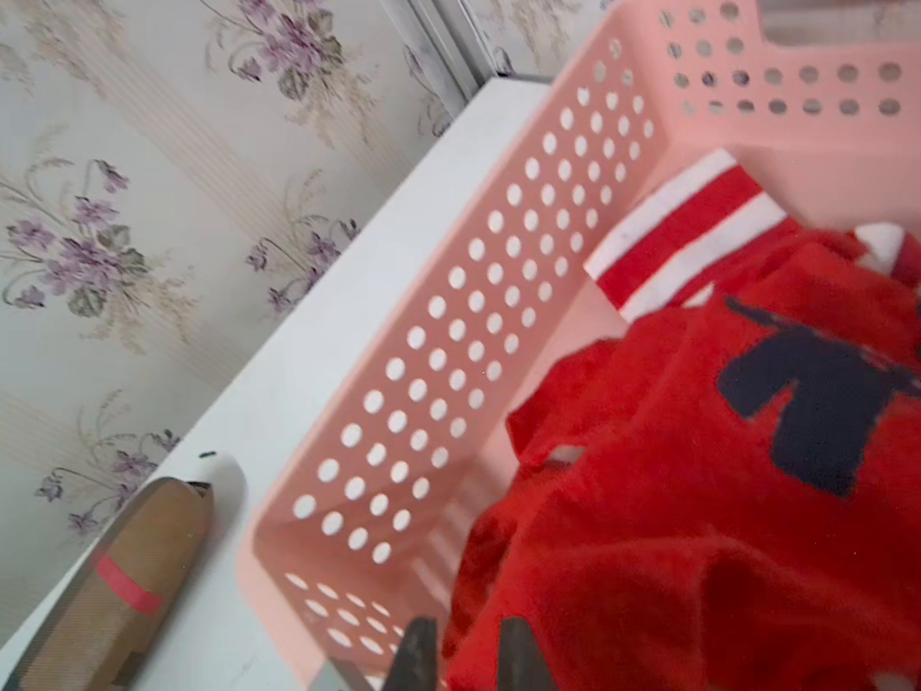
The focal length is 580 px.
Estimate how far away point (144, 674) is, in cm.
31.6
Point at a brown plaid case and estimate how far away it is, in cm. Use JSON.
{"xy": [78, 666], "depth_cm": 29.9}
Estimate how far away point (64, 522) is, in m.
0.466
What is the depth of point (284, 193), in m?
0.482
